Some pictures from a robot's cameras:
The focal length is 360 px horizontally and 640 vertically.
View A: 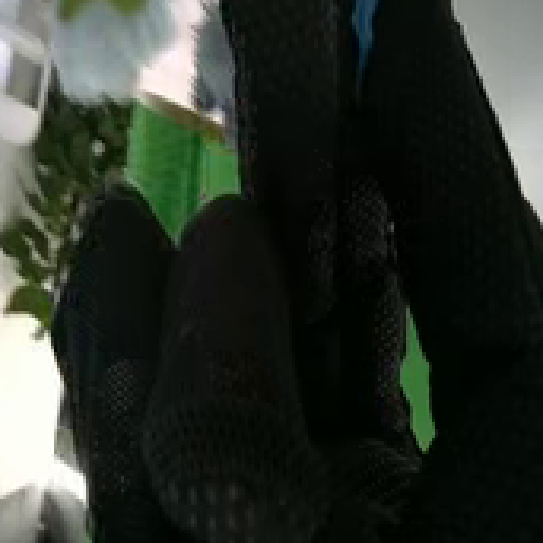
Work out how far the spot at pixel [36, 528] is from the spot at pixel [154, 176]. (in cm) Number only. 273
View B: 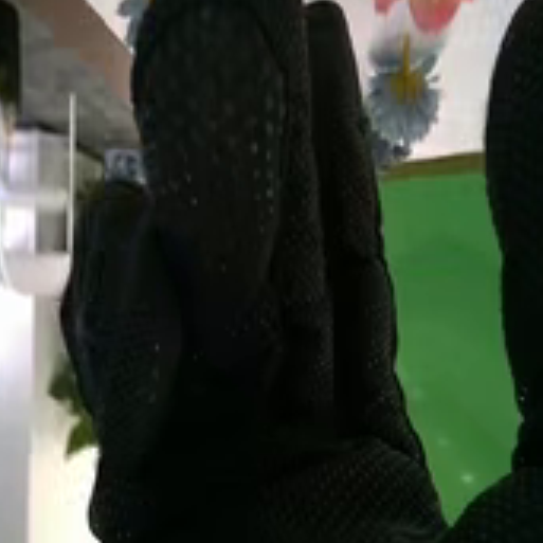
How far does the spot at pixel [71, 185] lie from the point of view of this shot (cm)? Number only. 244
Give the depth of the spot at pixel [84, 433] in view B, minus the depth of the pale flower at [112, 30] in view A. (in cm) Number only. 241
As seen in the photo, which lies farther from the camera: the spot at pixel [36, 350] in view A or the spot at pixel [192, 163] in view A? spot at pixel [36, 350] in view A
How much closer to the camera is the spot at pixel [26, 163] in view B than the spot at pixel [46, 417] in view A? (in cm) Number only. 48
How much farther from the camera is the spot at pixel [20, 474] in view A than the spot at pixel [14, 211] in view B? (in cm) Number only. 39
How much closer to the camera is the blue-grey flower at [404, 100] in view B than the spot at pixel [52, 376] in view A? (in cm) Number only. 273
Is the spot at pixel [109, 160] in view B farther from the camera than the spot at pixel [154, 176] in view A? yes
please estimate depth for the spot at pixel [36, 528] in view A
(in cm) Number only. 300
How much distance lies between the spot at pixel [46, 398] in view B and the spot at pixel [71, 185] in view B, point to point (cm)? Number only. 84
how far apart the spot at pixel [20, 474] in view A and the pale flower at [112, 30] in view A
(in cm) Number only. 340
